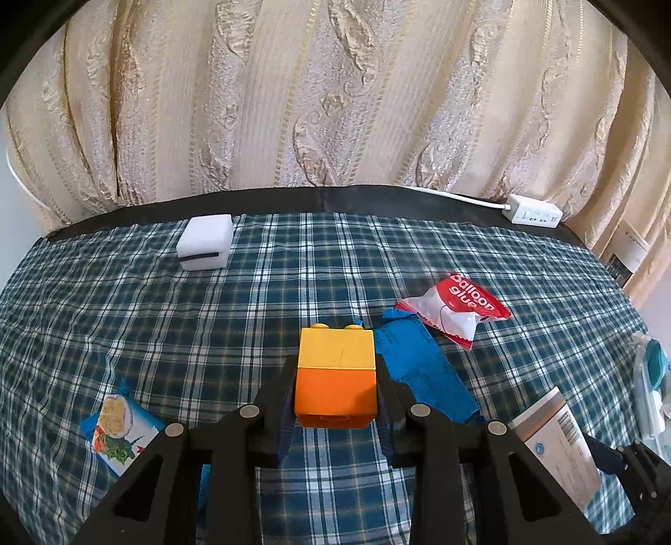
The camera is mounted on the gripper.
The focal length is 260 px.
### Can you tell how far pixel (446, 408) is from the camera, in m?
0.123m

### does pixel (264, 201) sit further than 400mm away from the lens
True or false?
false

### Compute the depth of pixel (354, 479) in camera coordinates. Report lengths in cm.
11.2cm

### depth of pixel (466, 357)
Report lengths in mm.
172mm

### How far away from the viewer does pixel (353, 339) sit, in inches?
4.3in

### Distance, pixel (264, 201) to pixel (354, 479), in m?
0.302m

